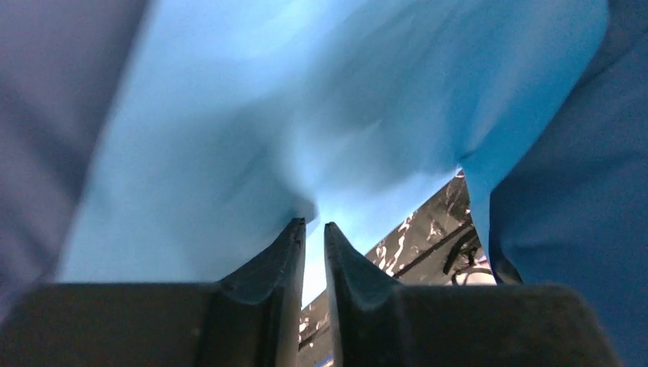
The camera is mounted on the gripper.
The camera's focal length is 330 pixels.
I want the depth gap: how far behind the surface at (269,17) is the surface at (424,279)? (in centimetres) 28 cm
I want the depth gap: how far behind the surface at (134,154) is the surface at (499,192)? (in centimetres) 10 cm
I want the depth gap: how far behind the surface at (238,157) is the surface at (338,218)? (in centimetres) 5 cm
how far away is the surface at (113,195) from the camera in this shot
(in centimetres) 9 cm
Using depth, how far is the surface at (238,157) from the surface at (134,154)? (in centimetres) 3 cm
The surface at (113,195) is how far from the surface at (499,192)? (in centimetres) 19 cm
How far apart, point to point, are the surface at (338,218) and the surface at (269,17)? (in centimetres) 10 cm
